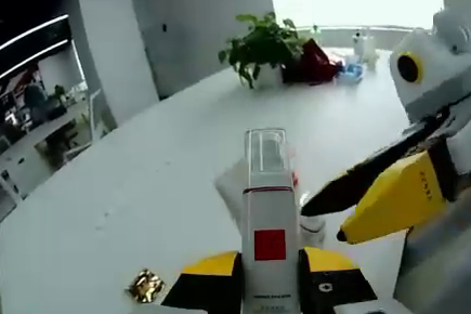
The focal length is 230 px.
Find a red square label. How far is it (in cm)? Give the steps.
Location: (270, 233)
Endpoints: (254, 244), (285, 244)
Size in pixels = 285 − 254 = 31 px
True size ≈ 1.4 cm
Depth = focal length × true size ÷ size in pixels = 230 × 1.4 ÷ 31 = 10.4 cm
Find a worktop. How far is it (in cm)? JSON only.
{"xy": [154, 200], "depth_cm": 49.0}
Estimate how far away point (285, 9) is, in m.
2.11
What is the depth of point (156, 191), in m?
0.52
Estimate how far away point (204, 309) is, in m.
0.06
